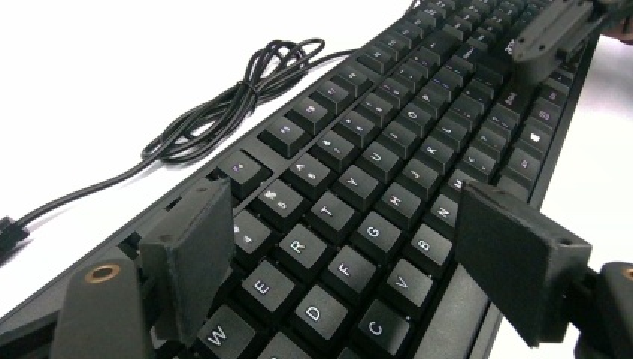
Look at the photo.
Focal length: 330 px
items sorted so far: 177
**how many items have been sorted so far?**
177 items have been sorted so far.

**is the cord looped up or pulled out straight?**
mostly looped up

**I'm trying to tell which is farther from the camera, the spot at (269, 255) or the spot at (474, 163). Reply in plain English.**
The spot at (474, 163), I'd say.

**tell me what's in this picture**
a black keyboard with its cable bundled beside it on a white surface, with dark gripper fingers in the foreground.

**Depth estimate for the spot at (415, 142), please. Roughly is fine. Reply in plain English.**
Approximately 161 mm.

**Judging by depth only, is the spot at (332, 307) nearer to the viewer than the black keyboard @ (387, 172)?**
yep

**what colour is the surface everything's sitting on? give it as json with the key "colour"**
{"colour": "white"}

